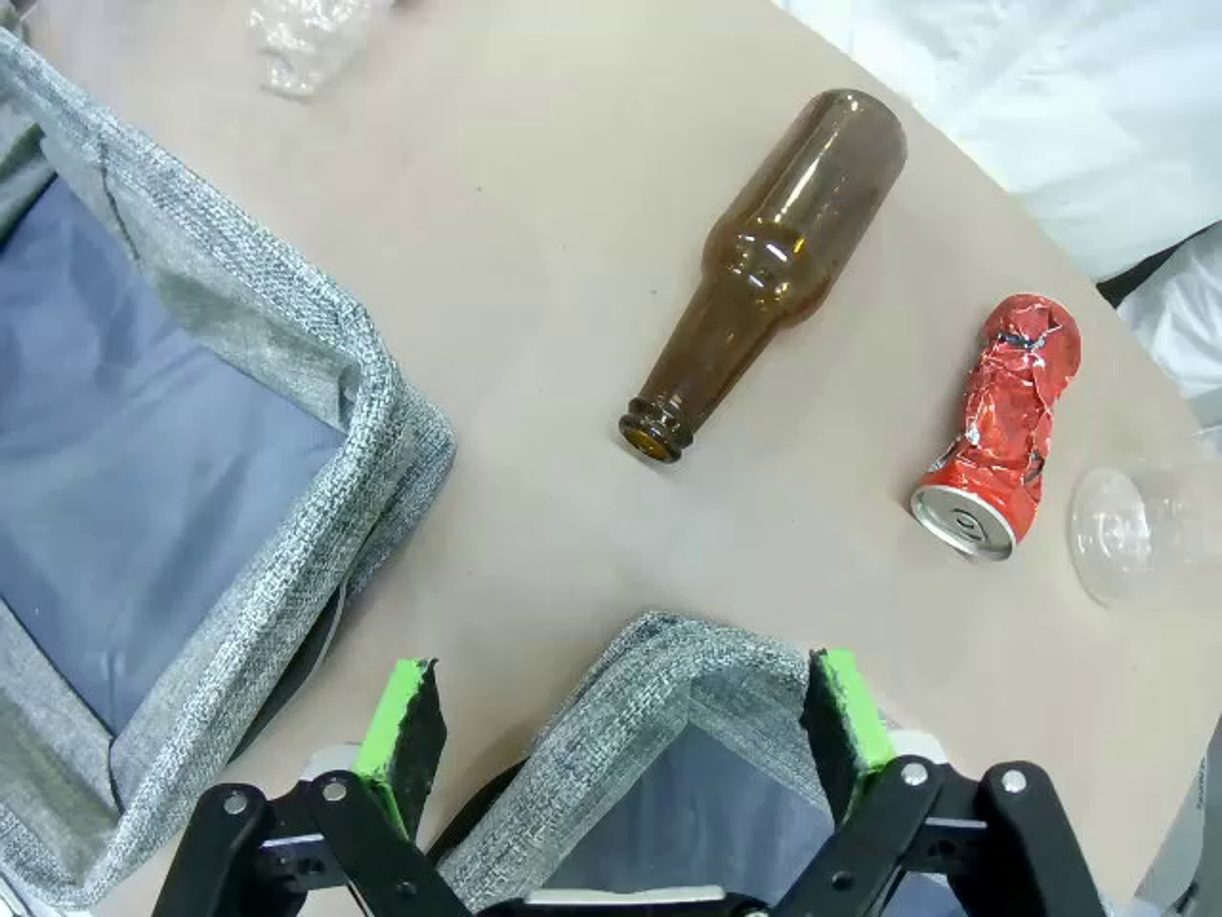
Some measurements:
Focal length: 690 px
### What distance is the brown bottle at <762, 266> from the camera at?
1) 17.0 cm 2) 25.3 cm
2

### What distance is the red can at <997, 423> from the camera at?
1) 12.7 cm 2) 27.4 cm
2

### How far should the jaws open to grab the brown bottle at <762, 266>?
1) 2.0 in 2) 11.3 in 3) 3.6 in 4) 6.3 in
1

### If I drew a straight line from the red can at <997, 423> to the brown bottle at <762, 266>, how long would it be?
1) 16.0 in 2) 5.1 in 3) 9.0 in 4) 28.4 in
2

